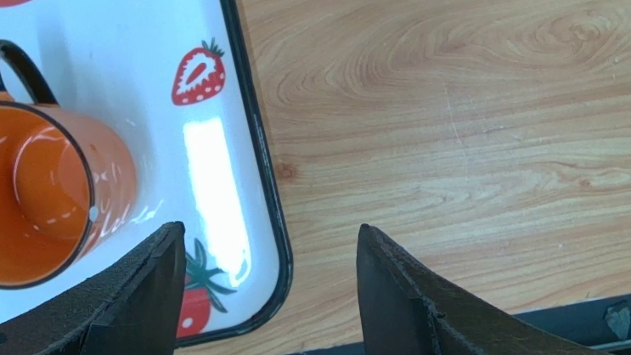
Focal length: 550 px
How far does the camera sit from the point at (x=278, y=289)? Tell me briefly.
Close to 13.2 in.
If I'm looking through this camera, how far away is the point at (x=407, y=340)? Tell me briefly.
Around 3.7 in.
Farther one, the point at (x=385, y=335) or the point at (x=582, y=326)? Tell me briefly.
The point at (x=582, y=326) is further.
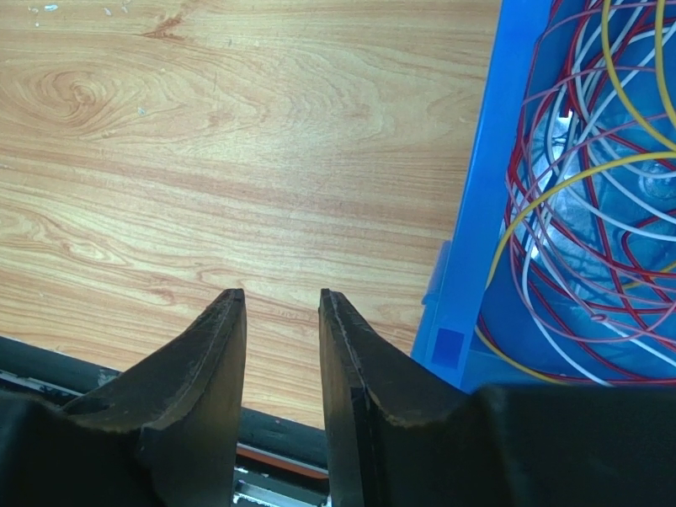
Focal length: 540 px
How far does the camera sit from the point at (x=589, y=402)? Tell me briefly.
Close to 1.4 in.
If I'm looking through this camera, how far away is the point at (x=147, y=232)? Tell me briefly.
Around 11.8 in.
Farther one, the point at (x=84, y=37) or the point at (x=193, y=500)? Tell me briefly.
The point at (x=84, y=37) is further.
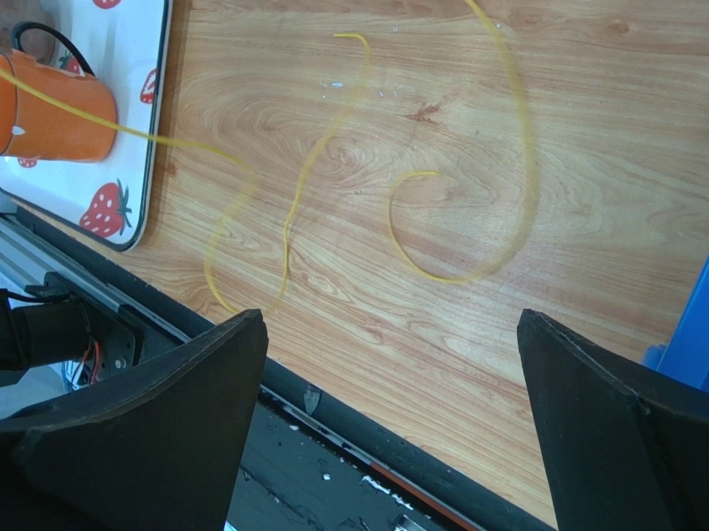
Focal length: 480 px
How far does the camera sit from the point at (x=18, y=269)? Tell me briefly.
Close to 25.9 in.
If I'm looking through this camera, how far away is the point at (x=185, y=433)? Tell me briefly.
Around 3.8 in.
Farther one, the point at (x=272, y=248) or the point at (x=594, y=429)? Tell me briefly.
The point at (x=272, y=248) is further.
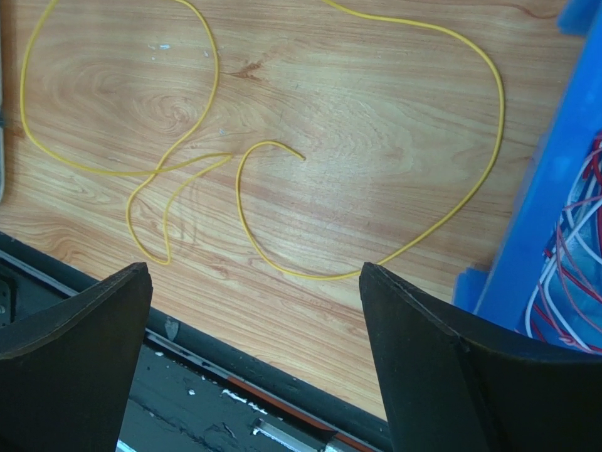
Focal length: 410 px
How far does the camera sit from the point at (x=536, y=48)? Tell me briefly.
Close to 8.2 in.
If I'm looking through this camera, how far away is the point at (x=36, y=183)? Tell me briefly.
Around 14.7 in.
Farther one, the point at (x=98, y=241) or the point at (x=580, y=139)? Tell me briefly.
The point at (x=98, y=241) is further.
